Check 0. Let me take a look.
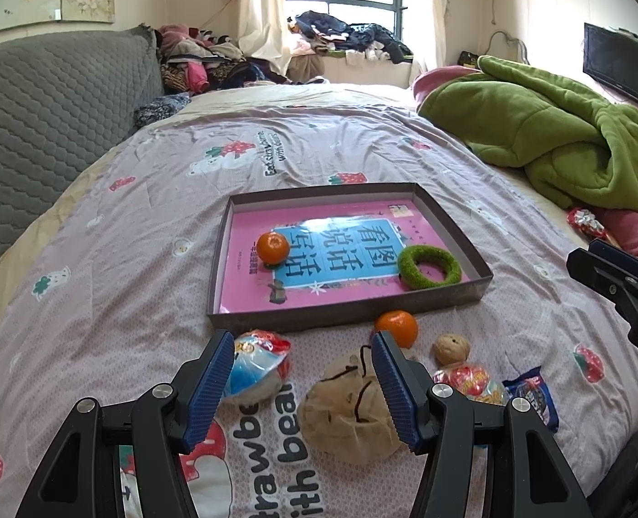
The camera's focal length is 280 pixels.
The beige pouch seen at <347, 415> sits 16.8 cm from the camera.
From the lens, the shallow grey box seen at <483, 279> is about 26.7 cm away.
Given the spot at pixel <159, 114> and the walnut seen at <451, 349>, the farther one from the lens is the spot at pixel <159, 114>.
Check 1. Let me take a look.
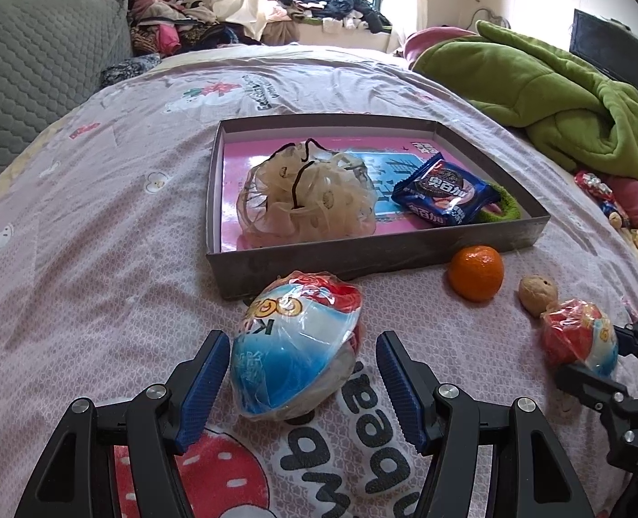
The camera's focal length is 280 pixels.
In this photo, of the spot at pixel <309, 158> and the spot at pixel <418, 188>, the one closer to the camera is the spot at pixel <309, 158>.
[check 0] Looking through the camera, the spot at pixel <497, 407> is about 6.8 cm away.
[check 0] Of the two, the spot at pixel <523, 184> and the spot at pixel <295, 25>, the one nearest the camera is the spot at pixel <523, 184>.
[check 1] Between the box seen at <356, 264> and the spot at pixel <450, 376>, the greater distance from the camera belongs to the box seen at <356, 264>.
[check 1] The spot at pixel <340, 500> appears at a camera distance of 8.8 cm.
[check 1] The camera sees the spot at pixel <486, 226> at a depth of 18.0 cm.
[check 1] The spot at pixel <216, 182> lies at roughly 21.6 cm from the camera.
